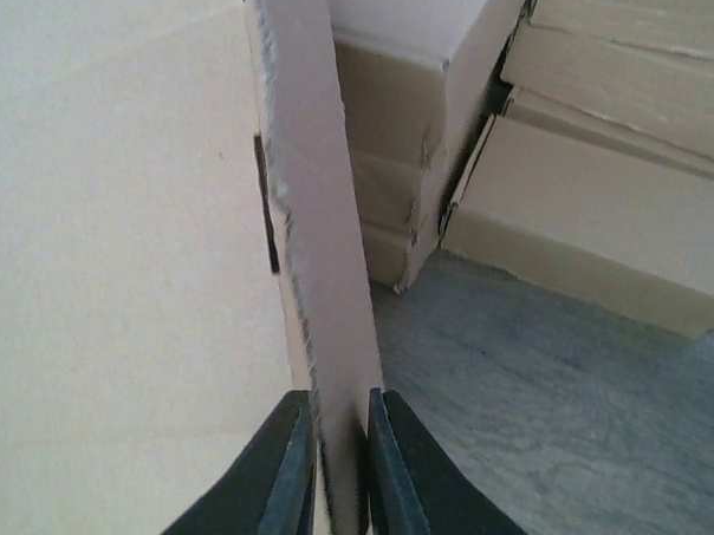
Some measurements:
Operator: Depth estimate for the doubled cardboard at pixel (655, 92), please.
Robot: Somewhere near 308mm.
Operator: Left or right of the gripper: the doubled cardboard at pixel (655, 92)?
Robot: Right.
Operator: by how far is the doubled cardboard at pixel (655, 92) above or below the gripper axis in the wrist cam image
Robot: 38mm up in the tool frame.
